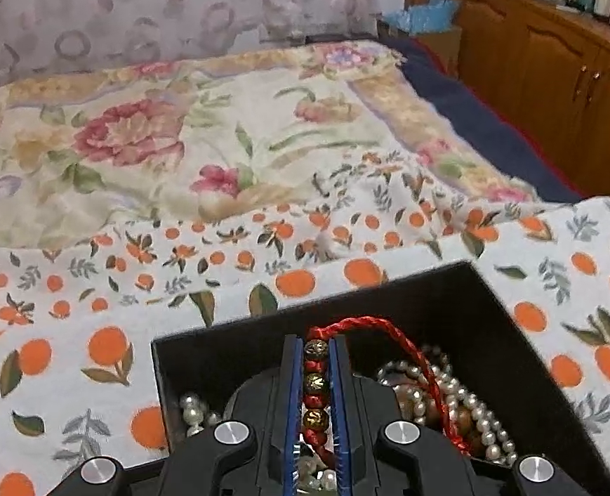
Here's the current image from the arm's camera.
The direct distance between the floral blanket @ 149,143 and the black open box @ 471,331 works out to 82.0 cm.
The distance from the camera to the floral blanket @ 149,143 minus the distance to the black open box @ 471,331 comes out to 67.1 cm.
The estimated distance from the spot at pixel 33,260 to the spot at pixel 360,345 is 46.5 cm.
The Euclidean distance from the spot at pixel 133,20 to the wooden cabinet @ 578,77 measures 175.8 cm.
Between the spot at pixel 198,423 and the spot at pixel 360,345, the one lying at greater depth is the spot at pixel 360,345.
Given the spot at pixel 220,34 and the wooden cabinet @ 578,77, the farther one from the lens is the spot at pixel 220,34.
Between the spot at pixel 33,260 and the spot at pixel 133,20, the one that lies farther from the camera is the spot at pixel 133,20.
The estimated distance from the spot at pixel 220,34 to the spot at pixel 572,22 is 146.4 cm.
